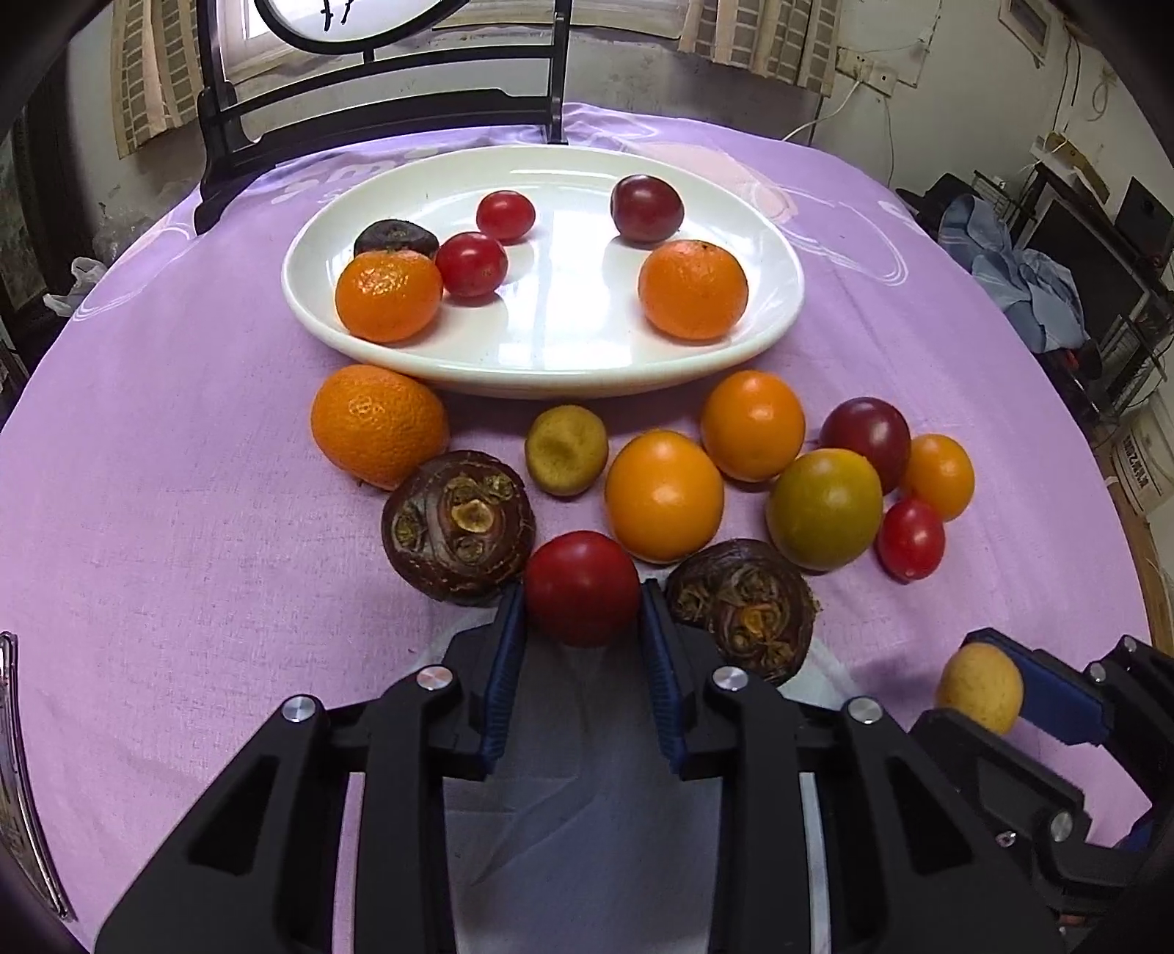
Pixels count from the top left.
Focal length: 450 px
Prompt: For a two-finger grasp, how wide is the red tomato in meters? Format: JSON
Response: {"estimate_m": 0.028}

